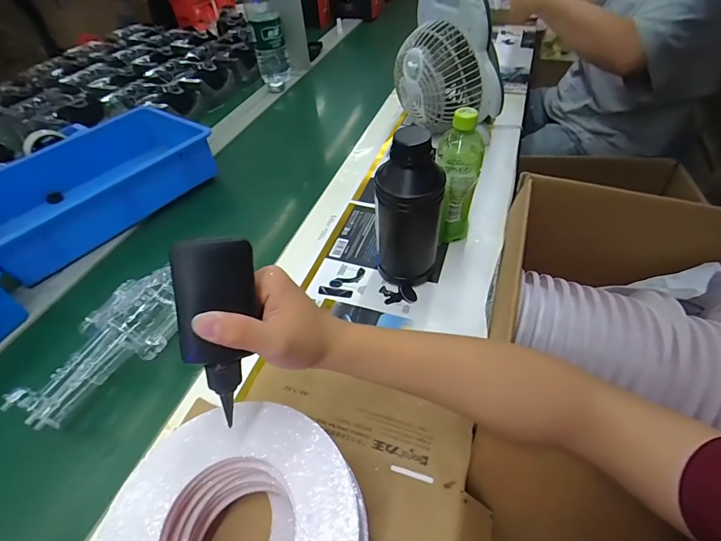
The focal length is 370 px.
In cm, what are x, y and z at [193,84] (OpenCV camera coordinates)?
(-42.8, -47.6, 95.3)

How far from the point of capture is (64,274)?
616 mm

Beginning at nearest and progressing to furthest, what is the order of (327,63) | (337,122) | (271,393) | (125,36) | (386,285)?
1. (271,393)
2. (386,285)
3. (125,36)
4. (327,63)
5. (337,122)

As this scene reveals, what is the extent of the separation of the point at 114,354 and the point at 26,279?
10.39 inches

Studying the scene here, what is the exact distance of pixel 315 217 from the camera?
677 millimetres

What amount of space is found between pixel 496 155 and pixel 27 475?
0.87 metres

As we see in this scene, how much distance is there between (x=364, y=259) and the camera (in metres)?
0.60

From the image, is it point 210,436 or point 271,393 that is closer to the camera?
point 210,436

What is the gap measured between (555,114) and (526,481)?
1.07 metres

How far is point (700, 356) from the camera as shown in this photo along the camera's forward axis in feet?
1.49

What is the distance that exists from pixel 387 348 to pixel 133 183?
0.57m

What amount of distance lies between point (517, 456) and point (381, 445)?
0.14m

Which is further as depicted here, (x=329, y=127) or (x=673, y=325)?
(x=329, y=127)

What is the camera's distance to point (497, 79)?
666 mm

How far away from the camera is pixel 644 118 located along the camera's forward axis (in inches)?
33.29

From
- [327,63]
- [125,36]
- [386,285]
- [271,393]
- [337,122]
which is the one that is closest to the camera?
[271,393]

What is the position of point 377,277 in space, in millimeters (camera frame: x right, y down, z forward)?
(27, 11, 572)

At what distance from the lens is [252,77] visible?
3.689ft

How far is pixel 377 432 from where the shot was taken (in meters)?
0.42

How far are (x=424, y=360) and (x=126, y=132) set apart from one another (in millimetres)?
855

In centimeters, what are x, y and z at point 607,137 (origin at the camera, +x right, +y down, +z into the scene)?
(66.8, -35.8, 100.2)

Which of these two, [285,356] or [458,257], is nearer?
[285,356]

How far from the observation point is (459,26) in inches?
25.80
